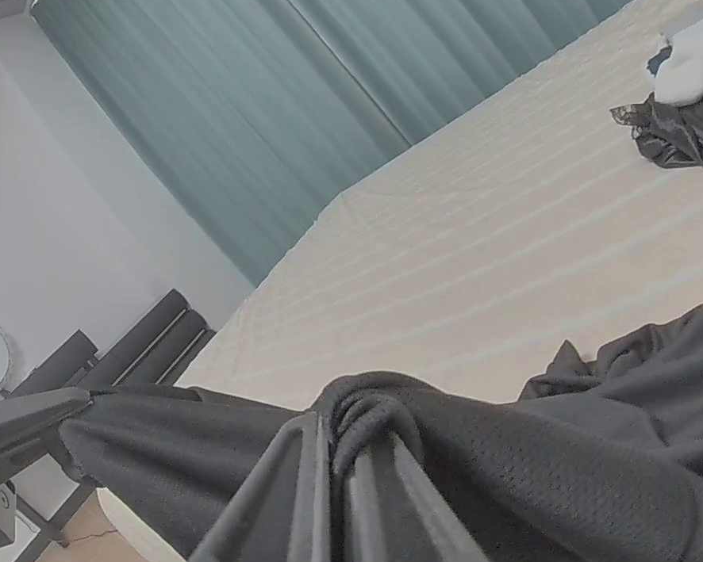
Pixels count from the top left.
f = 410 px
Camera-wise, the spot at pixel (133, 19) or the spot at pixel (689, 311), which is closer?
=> I'd say the spot at pixel (689, 311).
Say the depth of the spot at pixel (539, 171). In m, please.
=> Around 0.63 m.
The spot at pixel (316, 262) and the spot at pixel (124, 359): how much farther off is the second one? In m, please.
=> 1.05 m behind.
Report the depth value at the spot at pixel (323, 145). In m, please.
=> I'd say 2.06 m.
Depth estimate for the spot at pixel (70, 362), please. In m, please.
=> About 2.00 m from the camera.
